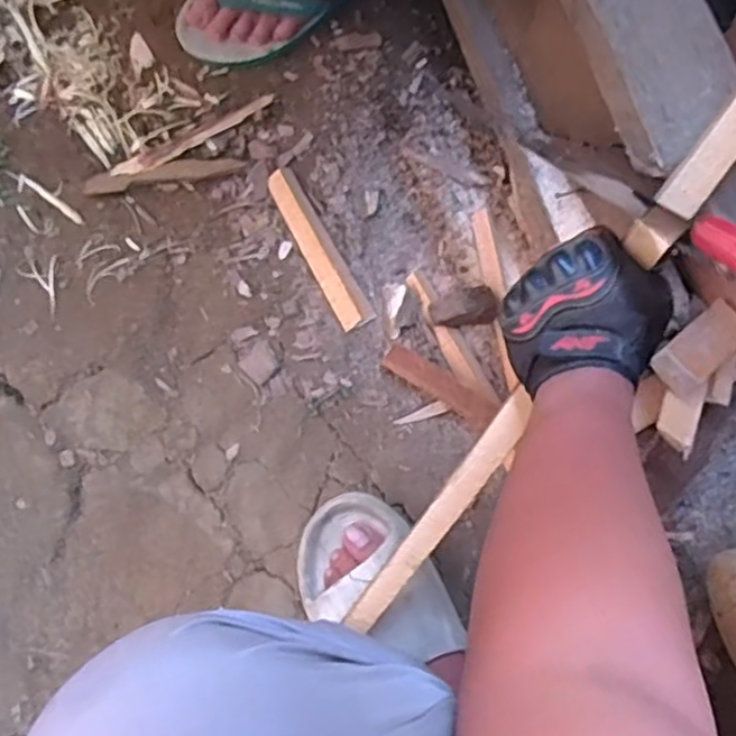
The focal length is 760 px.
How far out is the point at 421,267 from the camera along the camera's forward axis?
764mm

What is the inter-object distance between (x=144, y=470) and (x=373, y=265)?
0.989ft

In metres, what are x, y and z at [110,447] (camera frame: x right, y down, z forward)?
(-0.250, 0.077, 0.736)

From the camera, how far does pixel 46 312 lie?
769 mm

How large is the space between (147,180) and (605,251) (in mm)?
490

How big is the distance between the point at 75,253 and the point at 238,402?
23.4 centimetres

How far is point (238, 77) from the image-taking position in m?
0.80

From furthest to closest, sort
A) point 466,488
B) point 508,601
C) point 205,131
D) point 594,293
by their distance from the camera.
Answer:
point 205,131, point 466,488, point 594,293, point 508,601

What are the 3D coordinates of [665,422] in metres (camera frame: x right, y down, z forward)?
(0.253, 0.046, 0.644)

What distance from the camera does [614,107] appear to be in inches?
22.13

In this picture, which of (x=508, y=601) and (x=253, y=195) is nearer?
(x=508, y=601)

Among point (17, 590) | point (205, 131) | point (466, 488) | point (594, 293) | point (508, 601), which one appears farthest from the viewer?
point (205, 131)

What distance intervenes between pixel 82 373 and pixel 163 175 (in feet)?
0.71

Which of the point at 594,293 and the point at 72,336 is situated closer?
the point at 594,293

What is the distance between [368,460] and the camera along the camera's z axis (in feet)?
2.39

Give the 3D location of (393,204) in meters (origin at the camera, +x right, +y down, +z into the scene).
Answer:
(0.026, -0.166, 0.773)

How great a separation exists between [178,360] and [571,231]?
1.287ft

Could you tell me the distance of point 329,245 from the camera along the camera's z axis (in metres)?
0.76

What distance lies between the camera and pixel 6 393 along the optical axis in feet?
2.47

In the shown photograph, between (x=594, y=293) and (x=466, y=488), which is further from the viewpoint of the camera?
(x=466, y=488)

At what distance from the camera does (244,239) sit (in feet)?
2.53

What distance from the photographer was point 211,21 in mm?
769

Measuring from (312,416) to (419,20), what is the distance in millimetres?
443
